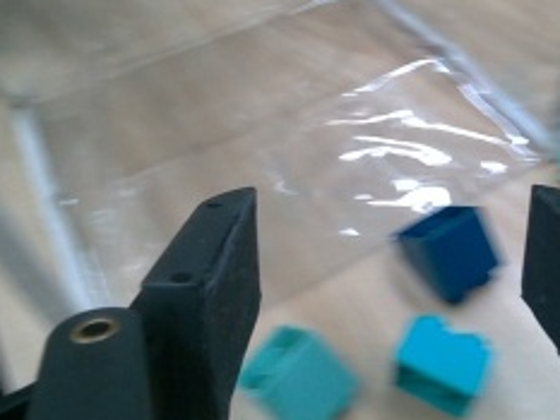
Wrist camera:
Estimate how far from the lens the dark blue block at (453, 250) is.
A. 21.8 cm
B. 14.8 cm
A
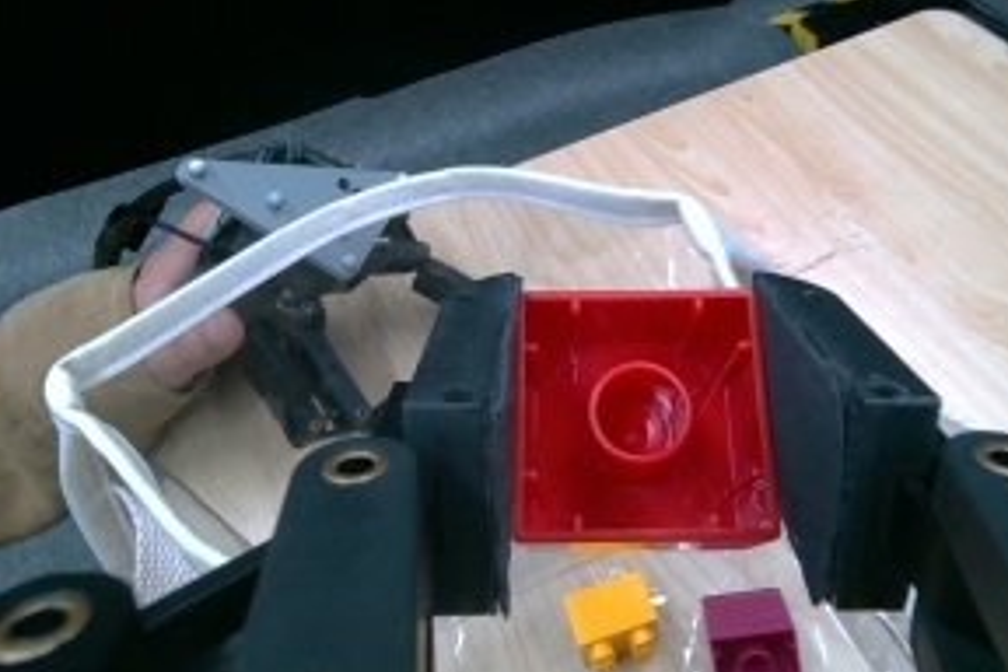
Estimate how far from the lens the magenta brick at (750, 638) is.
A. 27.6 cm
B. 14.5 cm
A
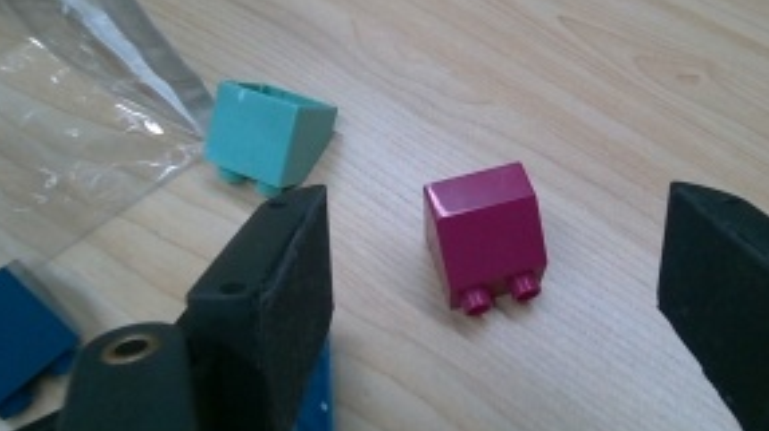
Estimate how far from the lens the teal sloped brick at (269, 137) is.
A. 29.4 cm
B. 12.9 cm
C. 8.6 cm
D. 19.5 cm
D
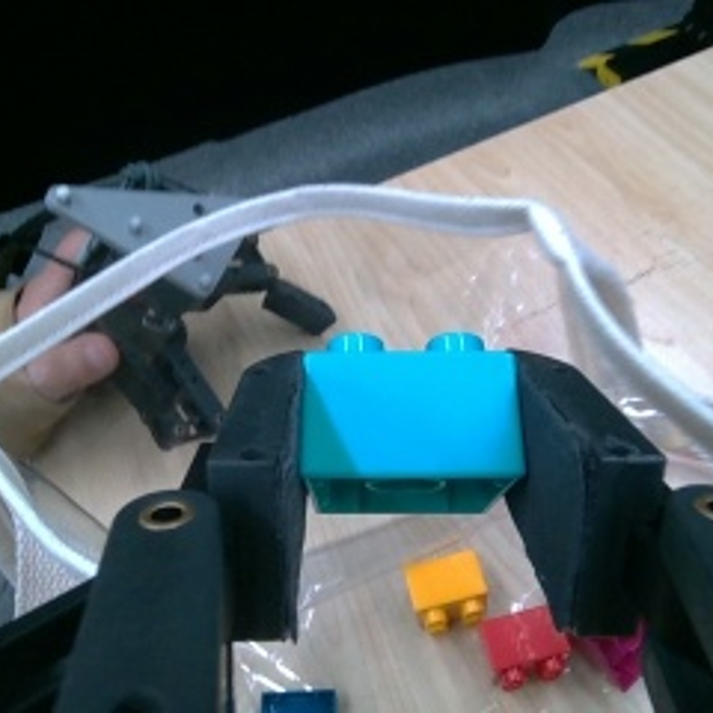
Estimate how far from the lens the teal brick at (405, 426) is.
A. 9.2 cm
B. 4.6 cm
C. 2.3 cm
A
